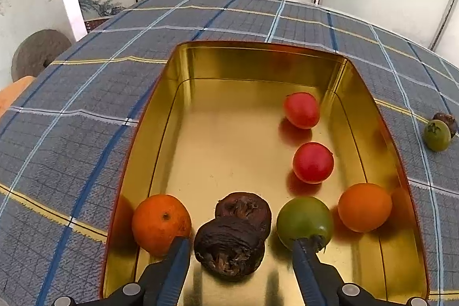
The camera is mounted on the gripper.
> A rope from the camera is just long enough to reach the dark wrinkled fruit seen at (228, 245). Would it reach the yellow-green fruit seen at (437, 136) too?
no
> Which way would you flick the yellow-green fruit seen at (437, 136), right or left from the camera's view, to shrink its gap to the dark wrinkled fruit seen at (228, 245)?
left
> If the arm slides the dark wrinkled fruit seen at (228, 245) to the right in the image, does that move it away from or toward the yellow-green fruit seen at (437, 136)?
toward
> Under the rule 'ignore the yellow-green fruit seen at (437, 136) unless it is the farther of it and the dark wrinkled fruit seen at (228, 245) from the lens', is the yellow-green fruit seen at (437, 136) ignored?
no
